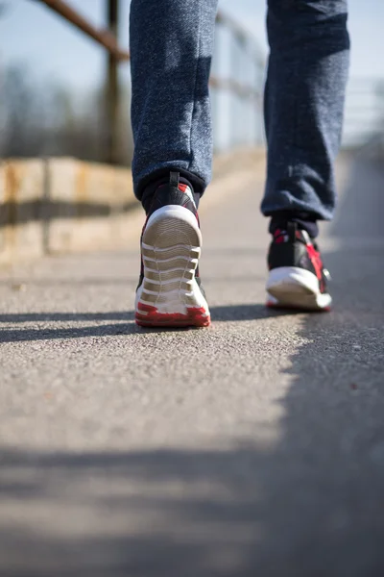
### What is the distance between the camera and the red sneaker sole located at (171, 317)?
(A) 3.00 meters (B) 1.54 meters
(B)

### If I'm looking through this camera, how far away is the ankle cuff of pants located at (165, 175)?
(A) 5.60 meters (B) 1.54 meters (C) 2.93 meters (D) 0.81 meters
(B)

### which one closer to camera, the surface at (297, 285) or the surface at (370, 413)?
(A) the surface at (370, 413) (B) the surface at (297, 285)
(A)

### Can you tell how far the sneaker located at (172, 263) is from the camera?
(A) 1.52 meters (B) 0.77 meters (C) 2.99 meters
(A)

### Next: the surface at (291, 73) or the surface at (359, 460), which is closer to the camera?
(A) the surface at (359, 460) (B) the surface at (291, 73)
(A)

### Calculate the distance from the surface at (297, 285) to the ankle cuff of pants located at (165, 175).
(A) 0.09 meters (B) 0.17 meters (C) 0.32 meters (D) 0.05 meters
(C)

